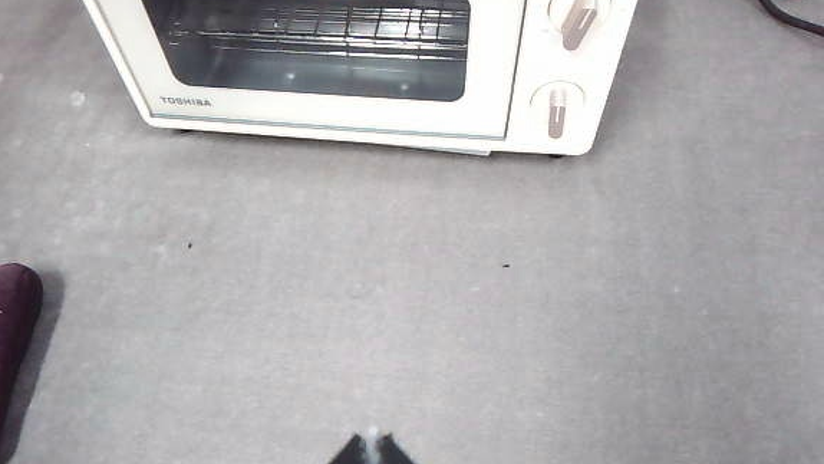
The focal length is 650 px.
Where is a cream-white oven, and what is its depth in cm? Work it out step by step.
Location: (455, 66)
Edges: (118, 67), (615, 67)
Span in the image = 615 - 118 = 497 px
Physical span ~ 36.3 cm
Depth = focal length * physical span / span in the image = 650 * 36.3 / 497 = 47.5 cm
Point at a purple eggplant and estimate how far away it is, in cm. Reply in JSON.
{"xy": [2, 312], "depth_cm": 44.9}
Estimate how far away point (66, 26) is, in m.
0.647
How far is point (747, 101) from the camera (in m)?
0.561
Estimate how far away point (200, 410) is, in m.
0.452
